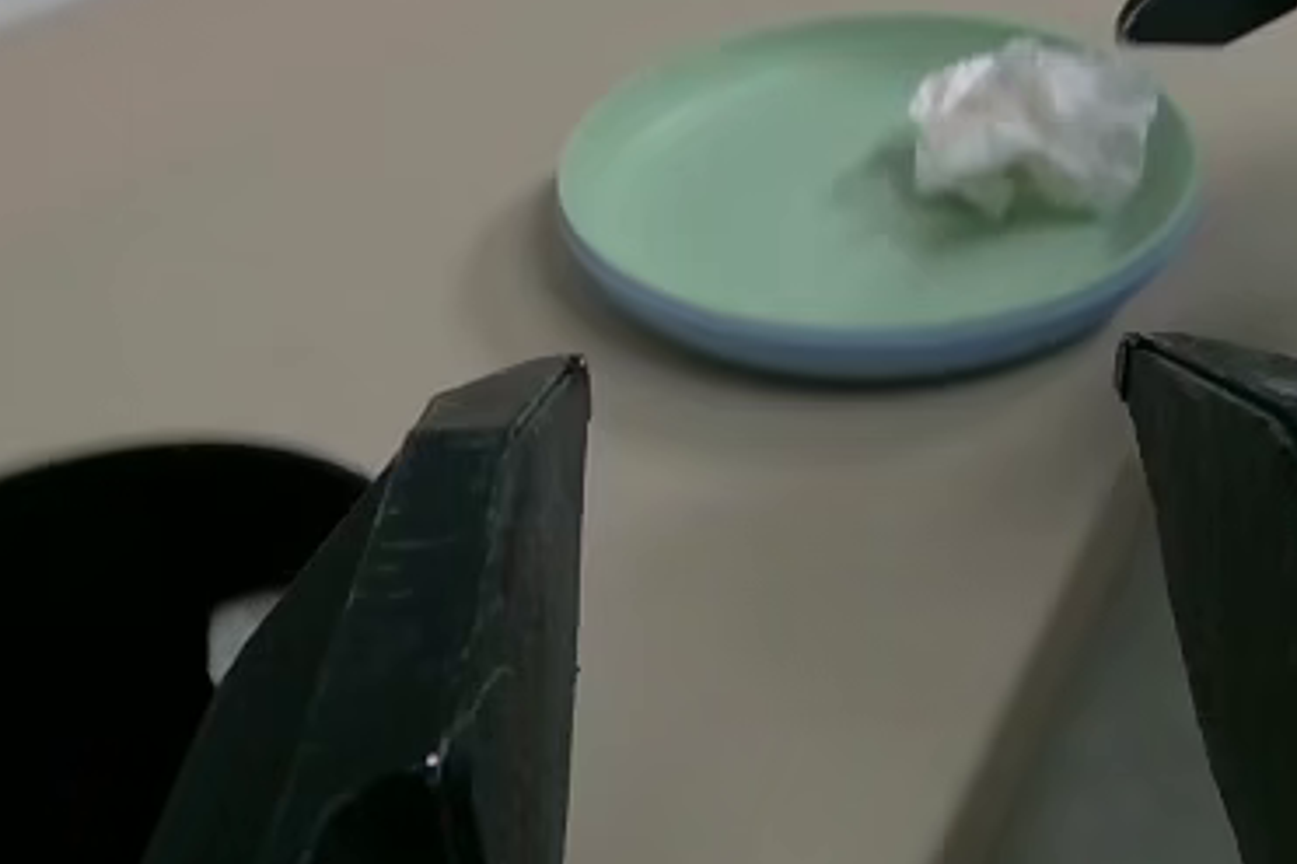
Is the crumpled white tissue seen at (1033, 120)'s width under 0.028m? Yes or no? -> No
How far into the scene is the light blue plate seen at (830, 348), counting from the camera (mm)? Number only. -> 351
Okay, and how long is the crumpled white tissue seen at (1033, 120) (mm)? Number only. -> 65
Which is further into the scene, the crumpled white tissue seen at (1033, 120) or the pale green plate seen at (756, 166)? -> pale green plate
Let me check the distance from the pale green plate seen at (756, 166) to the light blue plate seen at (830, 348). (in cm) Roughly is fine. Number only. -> 13
